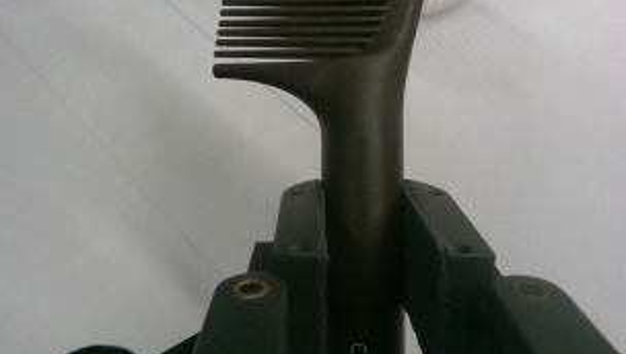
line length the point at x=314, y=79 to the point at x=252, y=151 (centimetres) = 15.4
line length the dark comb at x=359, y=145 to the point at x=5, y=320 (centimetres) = 18.0
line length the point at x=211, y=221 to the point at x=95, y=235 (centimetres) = 5.3
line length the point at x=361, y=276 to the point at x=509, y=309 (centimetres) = 3.0
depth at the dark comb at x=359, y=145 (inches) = 3.5
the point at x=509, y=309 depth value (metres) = 0.065
